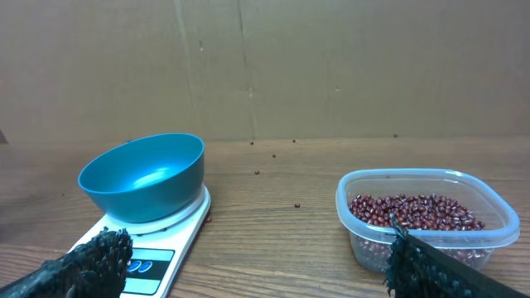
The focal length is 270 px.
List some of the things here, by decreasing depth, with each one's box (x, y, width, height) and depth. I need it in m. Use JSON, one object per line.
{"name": "blue plastic bowl", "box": [78, 133, 127, 90], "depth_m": 0.439}
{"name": "white digital kitchen scale", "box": [70, 185, 141, 113], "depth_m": 0.329}
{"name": "clear plastic container", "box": [335, 169, 185, 103], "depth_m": 0.263}

